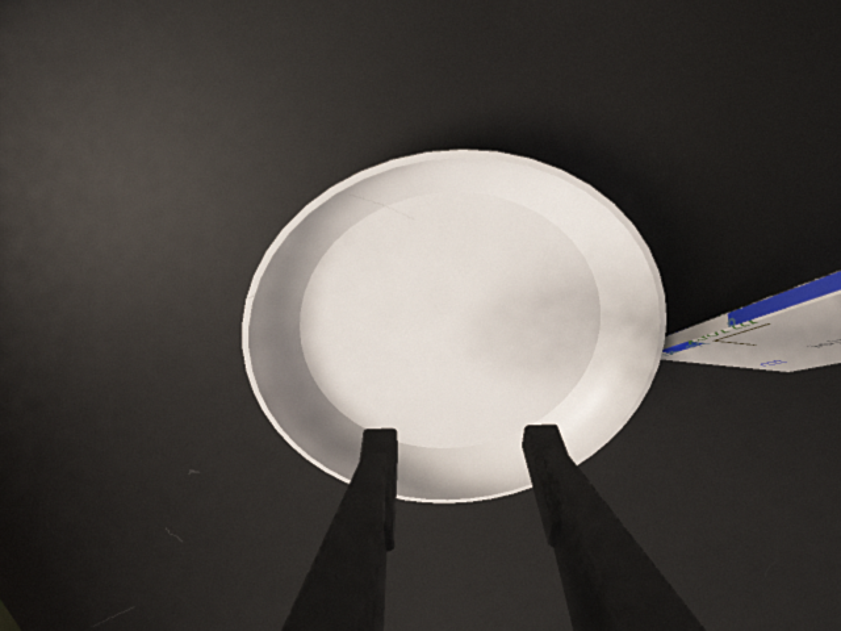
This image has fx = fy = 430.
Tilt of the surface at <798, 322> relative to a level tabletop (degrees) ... 43
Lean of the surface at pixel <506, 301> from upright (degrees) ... 90
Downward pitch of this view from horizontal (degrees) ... 60
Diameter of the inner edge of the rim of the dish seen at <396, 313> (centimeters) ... 13.0
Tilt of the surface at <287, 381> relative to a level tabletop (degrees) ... 43
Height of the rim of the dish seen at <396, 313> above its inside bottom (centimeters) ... 1.6
